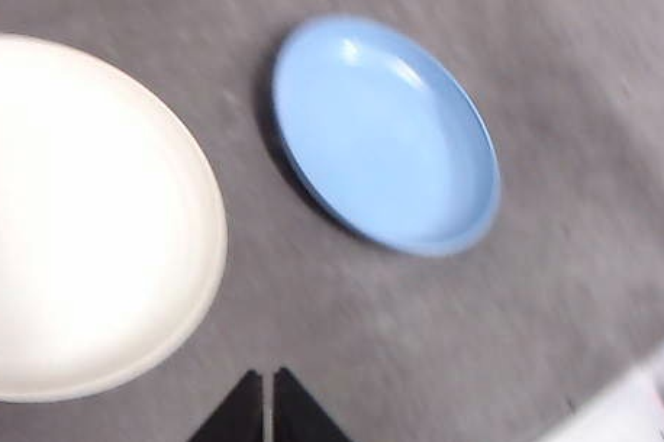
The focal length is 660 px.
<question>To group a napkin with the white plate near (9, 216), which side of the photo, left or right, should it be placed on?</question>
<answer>Left</answer>
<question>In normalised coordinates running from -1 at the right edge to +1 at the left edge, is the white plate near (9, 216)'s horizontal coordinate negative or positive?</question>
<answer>Positive</answer>
